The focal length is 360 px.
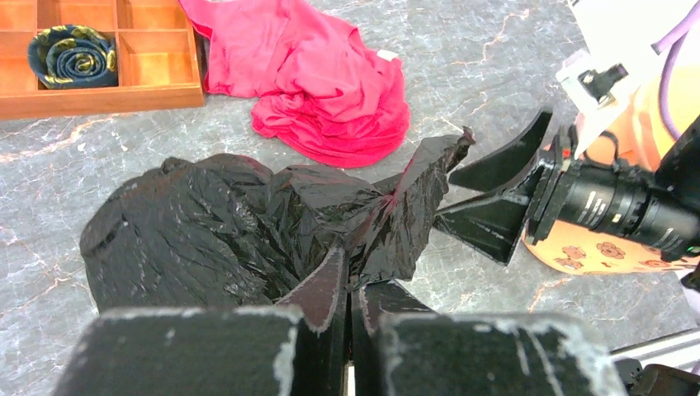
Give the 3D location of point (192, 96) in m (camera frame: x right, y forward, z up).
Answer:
(-0.214, 0.467, 0.135)

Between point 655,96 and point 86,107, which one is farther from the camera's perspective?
point 86,107

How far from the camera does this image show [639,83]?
0.241 metres

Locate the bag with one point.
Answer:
(223, 235)

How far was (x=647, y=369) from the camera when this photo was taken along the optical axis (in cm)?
43.9

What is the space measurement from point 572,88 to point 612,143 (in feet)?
0.604

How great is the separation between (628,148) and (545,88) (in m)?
0.357

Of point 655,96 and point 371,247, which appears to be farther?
point 655,96

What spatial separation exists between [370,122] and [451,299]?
27.8 cm

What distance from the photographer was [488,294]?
523 mm

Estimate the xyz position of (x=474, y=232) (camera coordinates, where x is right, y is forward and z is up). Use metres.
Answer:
(0.104, 0.312, -0.029)

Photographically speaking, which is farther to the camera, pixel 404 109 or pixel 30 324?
pixel 404 109

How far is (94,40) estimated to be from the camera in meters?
0.429

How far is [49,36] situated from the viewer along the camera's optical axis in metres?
0.414

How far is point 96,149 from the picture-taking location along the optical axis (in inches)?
17.43

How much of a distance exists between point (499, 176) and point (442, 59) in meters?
0.341

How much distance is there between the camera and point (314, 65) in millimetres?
498

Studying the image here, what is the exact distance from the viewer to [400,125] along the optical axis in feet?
1.775
